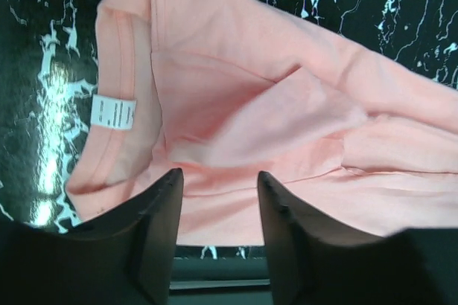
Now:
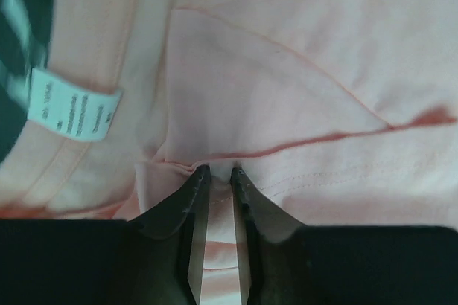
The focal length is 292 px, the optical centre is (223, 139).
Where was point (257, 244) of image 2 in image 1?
on the gripper
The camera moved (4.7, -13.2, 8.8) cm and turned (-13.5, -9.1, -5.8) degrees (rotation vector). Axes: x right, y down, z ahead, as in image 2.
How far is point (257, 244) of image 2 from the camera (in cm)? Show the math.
Match in image 1: it moves with the camera, so can't triangulate
Estimated depth ≈ 6.5 cm
